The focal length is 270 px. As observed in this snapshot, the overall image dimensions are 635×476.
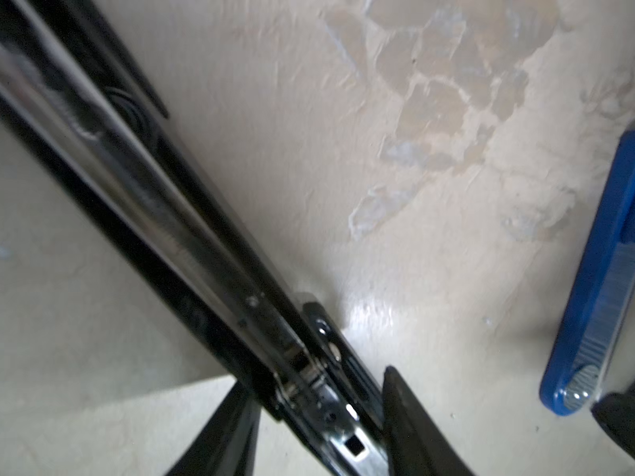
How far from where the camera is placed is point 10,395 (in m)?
0.085

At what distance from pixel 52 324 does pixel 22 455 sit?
0.046 metres

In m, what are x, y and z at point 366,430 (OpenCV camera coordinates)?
(0.017, 0.061, 0.092)

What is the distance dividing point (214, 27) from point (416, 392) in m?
0.161

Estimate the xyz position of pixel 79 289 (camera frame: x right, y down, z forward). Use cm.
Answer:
(-7.3, 1.5, 8.2)

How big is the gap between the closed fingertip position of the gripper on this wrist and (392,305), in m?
0.044

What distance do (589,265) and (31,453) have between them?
250 mm

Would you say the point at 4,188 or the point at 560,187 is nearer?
the point at 4,188

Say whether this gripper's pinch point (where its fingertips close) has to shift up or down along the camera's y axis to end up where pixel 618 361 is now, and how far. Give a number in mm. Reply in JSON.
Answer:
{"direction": "down", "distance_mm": 30}

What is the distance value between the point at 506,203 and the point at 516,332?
0.070 meters

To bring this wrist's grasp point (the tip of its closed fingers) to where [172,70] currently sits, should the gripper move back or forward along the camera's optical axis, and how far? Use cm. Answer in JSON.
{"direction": "back", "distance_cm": 2.1}

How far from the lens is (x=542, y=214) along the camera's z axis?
127 mm

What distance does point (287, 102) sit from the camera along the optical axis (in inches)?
3.32

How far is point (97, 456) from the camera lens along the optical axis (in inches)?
3.82

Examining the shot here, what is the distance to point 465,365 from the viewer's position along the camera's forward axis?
0.455 ft

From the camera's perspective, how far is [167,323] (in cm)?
9.2

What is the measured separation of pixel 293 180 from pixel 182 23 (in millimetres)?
51

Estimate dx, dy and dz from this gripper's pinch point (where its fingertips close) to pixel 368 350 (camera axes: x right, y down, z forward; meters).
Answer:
(0.022, -0.002, 0.023)

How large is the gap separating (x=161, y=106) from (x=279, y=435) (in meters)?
0.125

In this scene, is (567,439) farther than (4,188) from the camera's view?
Yes

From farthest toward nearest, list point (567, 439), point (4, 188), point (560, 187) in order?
1. point (567, 439)
2. point (560, 187)
3. point (4, 188)

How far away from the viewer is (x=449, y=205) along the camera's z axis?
0.111m

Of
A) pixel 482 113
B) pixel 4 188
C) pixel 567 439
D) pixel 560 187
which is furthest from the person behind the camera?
pixel 567 439

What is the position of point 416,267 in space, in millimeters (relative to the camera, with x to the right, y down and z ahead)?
(43, 12, 115)

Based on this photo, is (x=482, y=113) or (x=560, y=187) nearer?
(x=482, y=113)

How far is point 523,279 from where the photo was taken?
5.31 inches

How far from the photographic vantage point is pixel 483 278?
12.7cm
